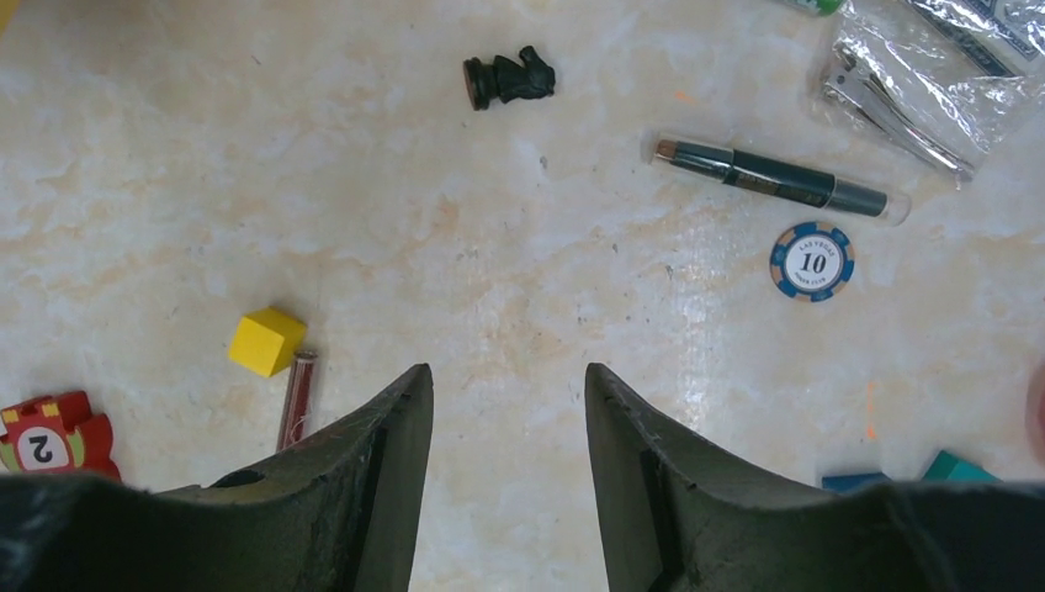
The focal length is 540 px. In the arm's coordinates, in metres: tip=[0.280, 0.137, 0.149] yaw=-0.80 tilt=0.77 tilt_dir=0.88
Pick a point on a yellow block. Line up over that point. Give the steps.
Yellow block: at (270, 332)
Where the gripper would land: (538, 313)
Gap right in the picture ≈ -0.134 m
Gap up in the picture ≈ -0.009 m
Picture right, in the arm's axes = (cos(yaw), sin(yaw)) = (cos(-0.80), sin(-0.80)) = (0.697, -0.717)
Picture up, in the arm's axes = (-sin(yaw), cos(yaw)) = (0.717, 0.697)
Move = gap right × picture right + gap up × picture up = -0.134 × (0.697, -0.717) + (-0.009) × (0.717, 0.697) = (-0.100, 0.090) m
Target = tip + move = (0.280, 0.137) + (-0.100, 0.090) = (0.180, 0.227) m
Distance to move = √((-0.100)² + 0.090²) = 0.135 m
Lined up before moving (within 0.02 m)? 0.135 ≥ 0.02, so no
